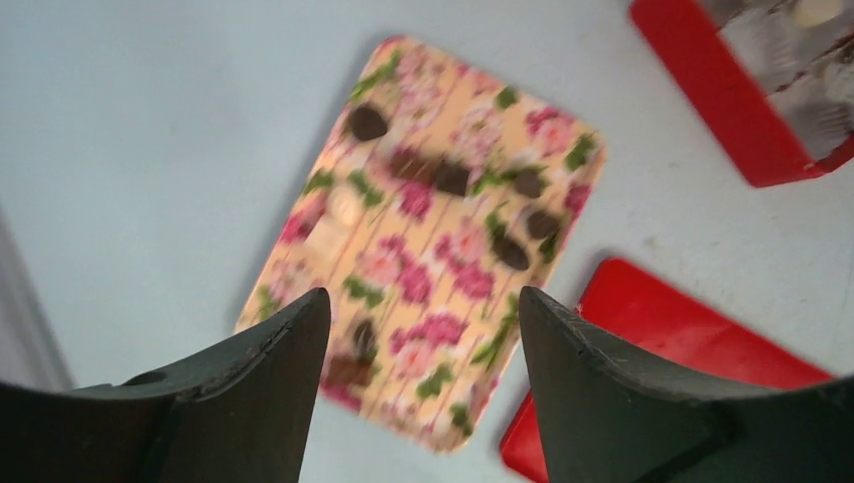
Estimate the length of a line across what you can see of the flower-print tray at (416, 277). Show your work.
Actual size: about 30.1 cm
Edge pixels: (340, 405), (500, 82)
Size in pixels = sqrt((500 - 340)^2 + (405 - 82)^2) = 360 px
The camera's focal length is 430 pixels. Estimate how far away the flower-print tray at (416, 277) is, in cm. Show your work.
Depth = focal length * actual size / size in pixels = 430 * 30.1 / 360 = 36.0 cm
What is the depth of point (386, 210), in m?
0.366
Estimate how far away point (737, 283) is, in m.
0.371
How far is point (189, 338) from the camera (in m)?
0.368
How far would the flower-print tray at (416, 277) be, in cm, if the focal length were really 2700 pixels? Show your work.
Depth = focal length * actual size / size in pixels = 2700 * 30.1 / 360 = 225.8 cm
